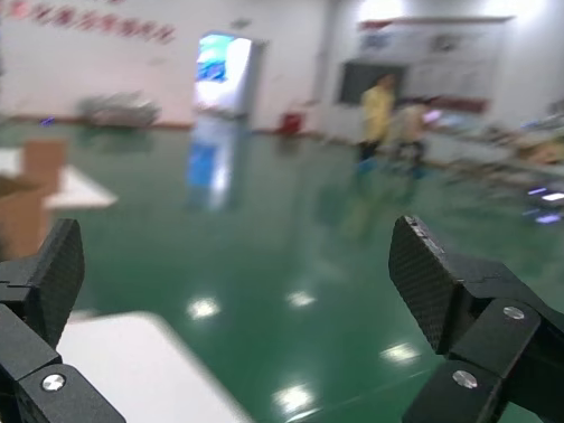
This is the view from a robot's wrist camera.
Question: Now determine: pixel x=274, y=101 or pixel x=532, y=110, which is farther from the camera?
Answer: Pixel x=274, y=101

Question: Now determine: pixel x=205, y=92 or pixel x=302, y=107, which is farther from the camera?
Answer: Pixel x=302, y=107

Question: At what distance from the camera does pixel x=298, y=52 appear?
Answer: About 21.0 feet

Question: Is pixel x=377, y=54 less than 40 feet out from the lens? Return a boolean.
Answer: True

